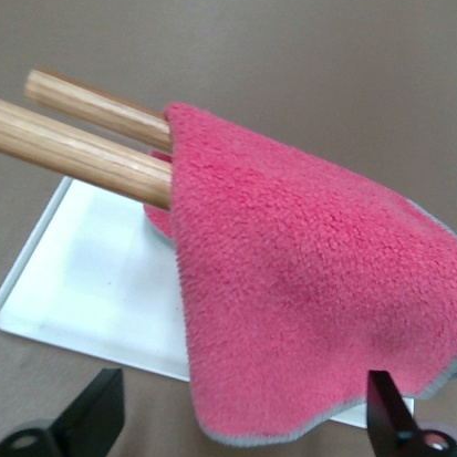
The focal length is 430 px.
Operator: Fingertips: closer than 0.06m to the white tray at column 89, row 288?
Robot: nope
